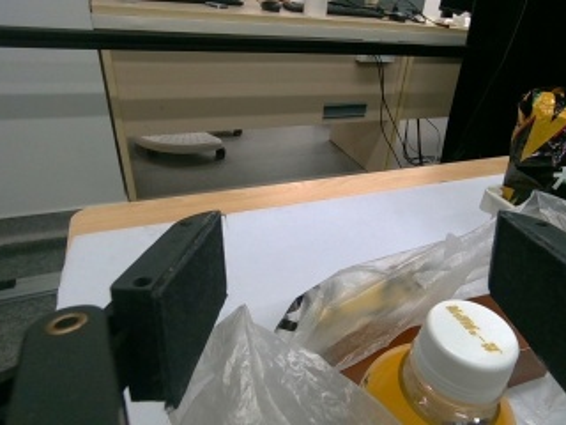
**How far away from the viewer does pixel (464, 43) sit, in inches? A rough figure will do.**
59 inches

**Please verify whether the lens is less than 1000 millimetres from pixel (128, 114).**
no

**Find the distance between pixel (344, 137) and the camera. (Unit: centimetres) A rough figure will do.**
213 centimetres

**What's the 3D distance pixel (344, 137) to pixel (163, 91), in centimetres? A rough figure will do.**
109 centimetres

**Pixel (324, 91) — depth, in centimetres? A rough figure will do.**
155 centimetres

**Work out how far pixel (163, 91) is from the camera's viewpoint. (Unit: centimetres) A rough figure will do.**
135 centimetres

